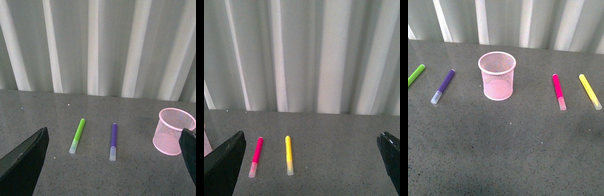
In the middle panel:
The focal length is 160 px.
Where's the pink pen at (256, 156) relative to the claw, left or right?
left

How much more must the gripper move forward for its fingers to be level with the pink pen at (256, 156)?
231 millimeters

